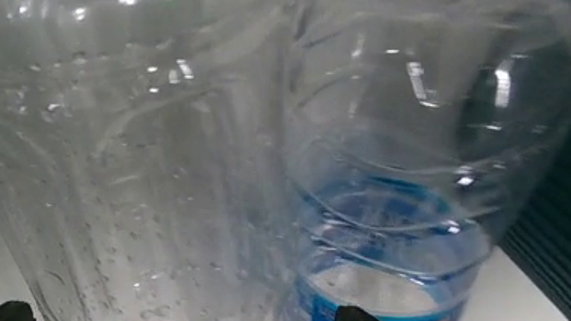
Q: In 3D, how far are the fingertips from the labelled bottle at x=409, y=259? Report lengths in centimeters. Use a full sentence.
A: The labelled bottle at x=409, y=259 sits 6.2 centimeters from the gripper's fingertips.
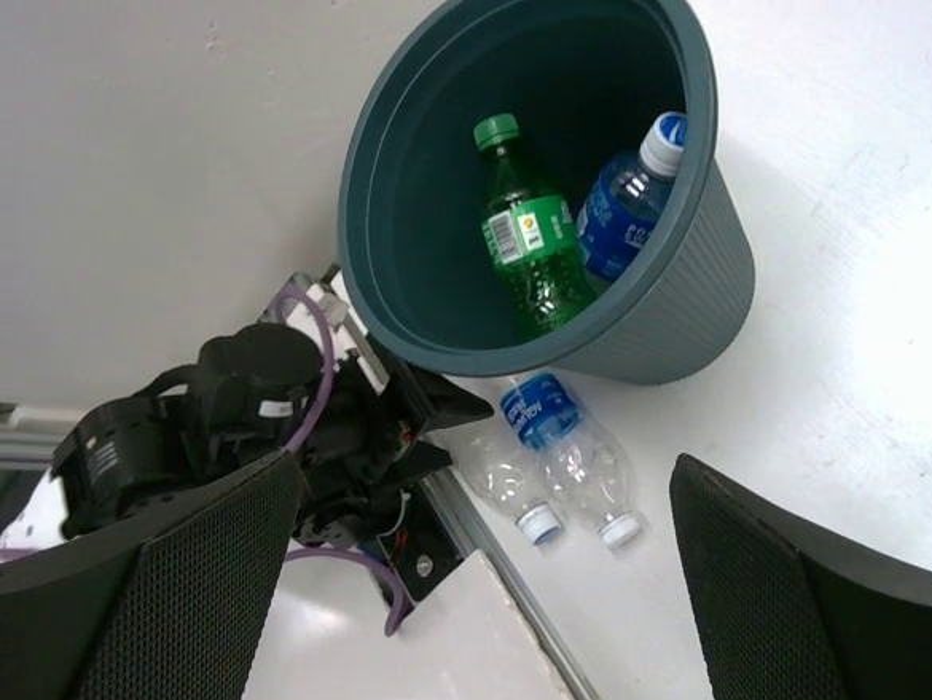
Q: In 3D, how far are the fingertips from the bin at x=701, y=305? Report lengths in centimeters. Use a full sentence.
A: The bin at x=701, y=305 sits 26.1 centimeters from the gripper's fingertips.
